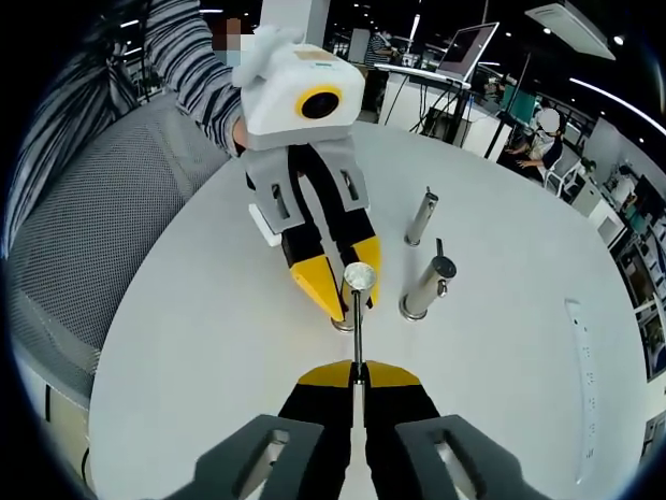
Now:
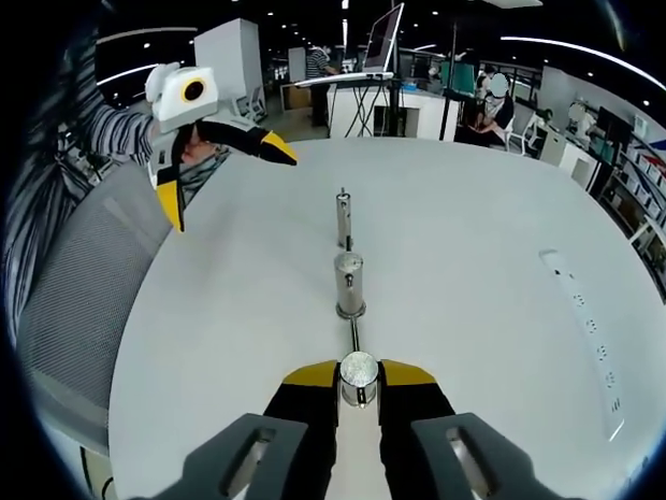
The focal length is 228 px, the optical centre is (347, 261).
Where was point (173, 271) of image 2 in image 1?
[214, 219]
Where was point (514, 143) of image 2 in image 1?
[551, 182]
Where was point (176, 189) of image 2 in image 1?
moved
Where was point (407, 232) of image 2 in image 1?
[466, 247]
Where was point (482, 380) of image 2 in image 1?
[505, 400]
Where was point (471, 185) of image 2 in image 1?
[520, 217]
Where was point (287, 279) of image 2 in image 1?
hidden
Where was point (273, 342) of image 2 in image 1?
[329, 326]
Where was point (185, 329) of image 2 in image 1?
[221, 288]
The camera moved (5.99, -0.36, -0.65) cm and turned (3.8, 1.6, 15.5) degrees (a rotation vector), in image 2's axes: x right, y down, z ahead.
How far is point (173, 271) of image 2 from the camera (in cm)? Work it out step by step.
Match in image 1: (214, 219)
Lens distortion: too large to triangulate
Depth ≈ 23.3 cm
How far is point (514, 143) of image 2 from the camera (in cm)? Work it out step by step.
Match in image 1: (551, 182)
Lens distortion: too large to triangulate
Depth ≈ 171.0 cm
